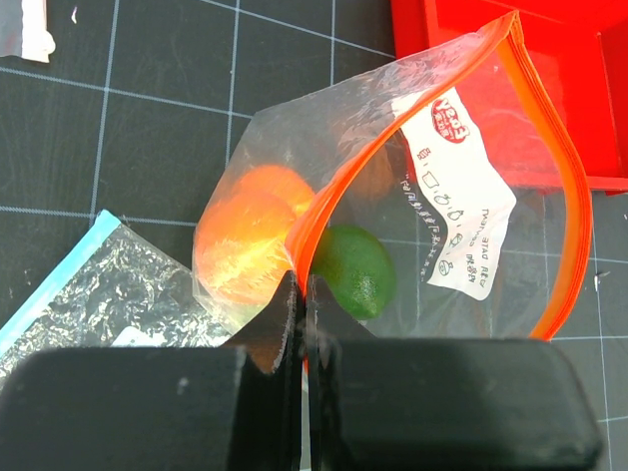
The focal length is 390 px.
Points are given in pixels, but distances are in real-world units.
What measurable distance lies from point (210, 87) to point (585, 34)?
59.7 cm

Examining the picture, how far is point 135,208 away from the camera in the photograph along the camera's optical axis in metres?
0.321

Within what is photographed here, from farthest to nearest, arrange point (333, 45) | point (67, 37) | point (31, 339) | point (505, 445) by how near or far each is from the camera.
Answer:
point (333, 45) → point (67, 37) → point (31, 339) → point (505, 445)

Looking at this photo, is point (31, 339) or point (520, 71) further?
point (31, 339)

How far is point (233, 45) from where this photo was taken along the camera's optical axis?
37.3 cm

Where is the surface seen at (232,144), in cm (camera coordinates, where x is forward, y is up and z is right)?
(36.0, 8.4, -7.5)

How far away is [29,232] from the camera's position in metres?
0.289

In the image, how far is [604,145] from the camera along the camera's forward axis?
0.586m

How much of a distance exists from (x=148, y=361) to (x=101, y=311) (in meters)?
0.310

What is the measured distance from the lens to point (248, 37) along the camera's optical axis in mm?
380

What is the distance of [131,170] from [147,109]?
0.056 metres

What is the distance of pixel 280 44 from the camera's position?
0.393m

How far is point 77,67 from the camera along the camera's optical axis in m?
0.316

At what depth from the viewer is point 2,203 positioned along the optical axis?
11.20 inches

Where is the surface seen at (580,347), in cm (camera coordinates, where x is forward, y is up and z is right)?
(51.6, -15.0, 35.5)

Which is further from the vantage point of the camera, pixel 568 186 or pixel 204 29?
pixel 204 29

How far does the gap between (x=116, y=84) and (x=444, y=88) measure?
0.976ft
